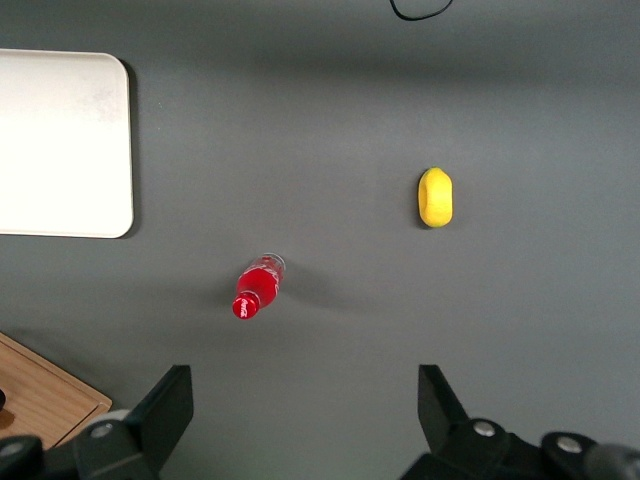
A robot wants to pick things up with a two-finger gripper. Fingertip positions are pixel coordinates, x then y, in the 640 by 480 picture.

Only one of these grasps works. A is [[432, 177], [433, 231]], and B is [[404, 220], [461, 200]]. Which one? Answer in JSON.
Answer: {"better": "B", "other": "finger_hits_object"}

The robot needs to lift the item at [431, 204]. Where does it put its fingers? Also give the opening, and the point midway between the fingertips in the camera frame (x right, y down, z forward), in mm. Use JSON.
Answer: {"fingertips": [[412, 196], [453, 196]], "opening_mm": 61, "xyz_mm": [161, -65, 573]}

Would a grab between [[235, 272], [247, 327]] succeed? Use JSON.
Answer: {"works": true}

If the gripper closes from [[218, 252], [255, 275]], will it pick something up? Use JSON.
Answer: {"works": false, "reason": "misses"}

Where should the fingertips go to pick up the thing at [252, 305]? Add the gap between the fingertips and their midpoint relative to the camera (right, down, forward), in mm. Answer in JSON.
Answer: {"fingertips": [[231, 288], [268, 310]], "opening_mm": 50, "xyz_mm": [-87, 69, 449]}

